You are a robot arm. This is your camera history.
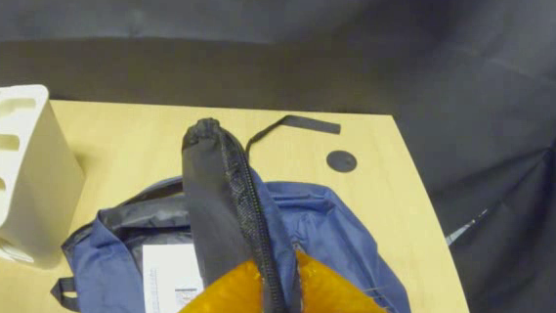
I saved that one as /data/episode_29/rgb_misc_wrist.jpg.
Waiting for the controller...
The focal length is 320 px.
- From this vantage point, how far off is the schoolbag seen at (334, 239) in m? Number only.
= 0.394
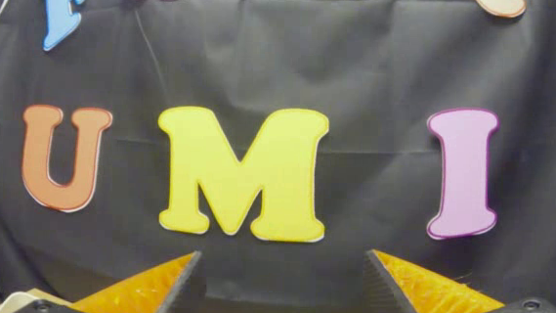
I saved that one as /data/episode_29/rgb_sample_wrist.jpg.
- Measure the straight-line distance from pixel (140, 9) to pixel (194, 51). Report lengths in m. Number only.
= 0.223
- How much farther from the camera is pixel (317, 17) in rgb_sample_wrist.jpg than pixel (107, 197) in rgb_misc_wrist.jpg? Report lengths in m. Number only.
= 0.152
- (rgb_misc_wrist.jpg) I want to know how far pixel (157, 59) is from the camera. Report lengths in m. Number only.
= 0.566
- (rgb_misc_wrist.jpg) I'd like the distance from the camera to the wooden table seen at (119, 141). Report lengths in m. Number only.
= 0.586
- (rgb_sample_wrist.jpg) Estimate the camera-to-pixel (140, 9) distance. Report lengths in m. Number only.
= 0.676
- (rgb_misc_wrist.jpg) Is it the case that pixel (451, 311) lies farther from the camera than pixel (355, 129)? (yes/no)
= no
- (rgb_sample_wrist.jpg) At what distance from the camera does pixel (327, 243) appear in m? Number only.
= 0.614
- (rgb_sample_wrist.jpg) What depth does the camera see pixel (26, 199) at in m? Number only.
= 0.706
